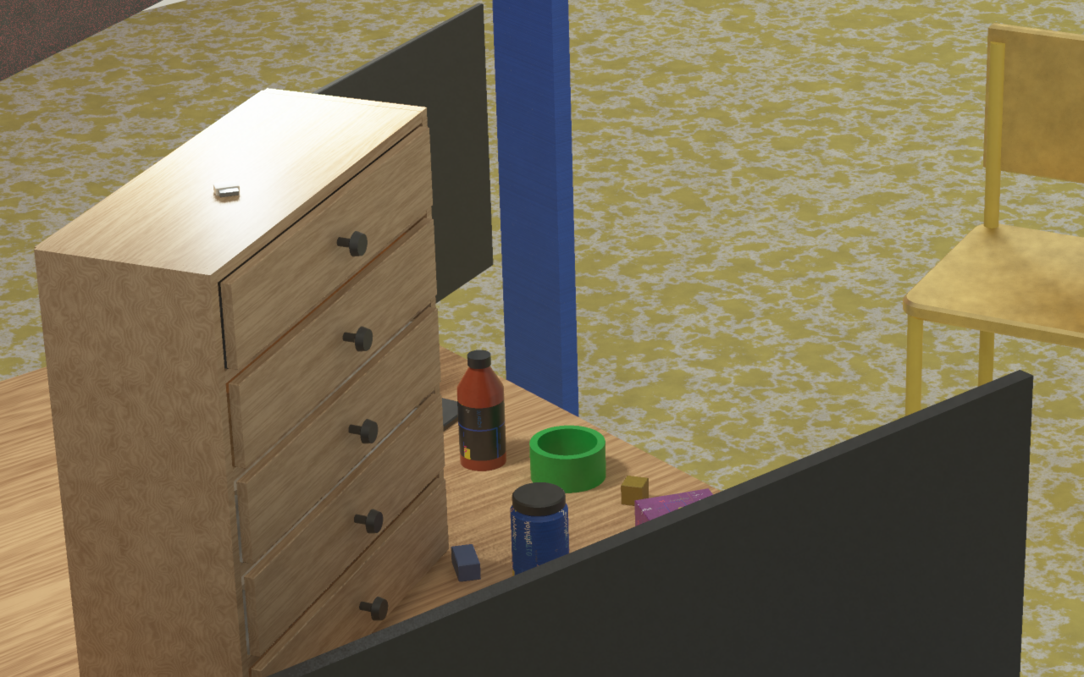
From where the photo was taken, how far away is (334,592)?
3.267m

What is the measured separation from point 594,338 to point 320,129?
9.750ft

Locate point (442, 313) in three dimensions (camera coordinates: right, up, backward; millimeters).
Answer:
(-214, 54, -6369)

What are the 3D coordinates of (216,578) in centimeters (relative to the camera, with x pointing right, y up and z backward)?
(-33.7, -24.9, -306.8)

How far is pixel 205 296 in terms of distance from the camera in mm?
2930

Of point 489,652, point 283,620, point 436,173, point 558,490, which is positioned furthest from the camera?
point 436,173

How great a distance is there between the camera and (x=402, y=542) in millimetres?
3418

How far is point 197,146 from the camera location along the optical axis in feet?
10.655

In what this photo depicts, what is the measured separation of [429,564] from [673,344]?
272.9 centimetres

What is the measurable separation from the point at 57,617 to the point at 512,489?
1.989 feet

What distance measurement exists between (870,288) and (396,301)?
3236 millimetres

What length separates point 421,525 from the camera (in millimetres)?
3462

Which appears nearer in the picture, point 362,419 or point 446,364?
point 362,419

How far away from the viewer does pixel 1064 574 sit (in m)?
5.252

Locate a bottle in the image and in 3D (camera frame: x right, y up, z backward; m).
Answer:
(481,415), at (-0.076, -0.098, -3.734)

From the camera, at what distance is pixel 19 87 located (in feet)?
25.535

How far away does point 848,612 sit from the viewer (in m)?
3.137

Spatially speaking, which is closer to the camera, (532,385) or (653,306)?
(532,385)
